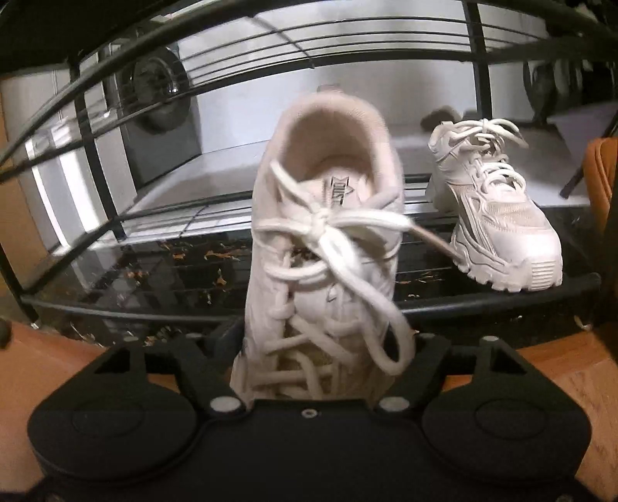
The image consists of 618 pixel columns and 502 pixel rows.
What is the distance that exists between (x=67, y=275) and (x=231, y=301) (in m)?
0.454

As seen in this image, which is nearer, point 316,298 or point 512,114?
point 316,298

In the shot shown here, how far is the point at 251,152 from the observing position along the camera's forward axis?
1228 millimetres

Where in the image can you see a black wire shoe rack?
[425,305]

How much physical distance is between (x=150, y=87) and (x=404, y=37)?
4.231ft

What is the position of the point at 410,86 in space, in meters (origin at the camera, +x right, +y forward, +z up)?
(0.505, 1.233, 0.852)

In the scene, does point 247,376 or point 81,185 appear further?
point 81,185

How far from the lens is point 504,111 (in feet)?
3.830

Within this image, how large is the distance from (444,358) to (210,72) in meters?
1.721

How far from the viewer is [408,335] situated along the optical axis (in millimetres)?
95

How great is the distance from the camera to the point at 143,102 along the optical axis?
1.006m

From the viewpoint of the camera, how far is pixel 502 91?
111.8 cm

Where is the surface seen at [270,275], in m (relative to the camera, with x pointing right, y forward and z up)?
(-0.016, 0.114, -0.009)

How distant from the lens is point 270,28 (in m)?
1.179

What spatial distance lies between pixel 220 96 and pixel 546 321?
5.441 feet

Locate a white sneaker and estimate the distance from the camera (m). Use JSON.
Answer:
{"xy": [328, 239], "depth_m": 0.107}

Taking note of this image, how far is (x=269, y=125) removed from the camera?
1.439m

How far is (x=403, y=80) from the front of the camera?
122.1 centimetres

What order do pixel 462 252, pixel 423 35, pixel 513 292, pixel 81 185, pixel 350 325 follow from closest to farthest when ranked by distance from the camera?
pixel 350 325, pixel 513 292, pixel 462 252, pixel 81 185, pixel 423 35
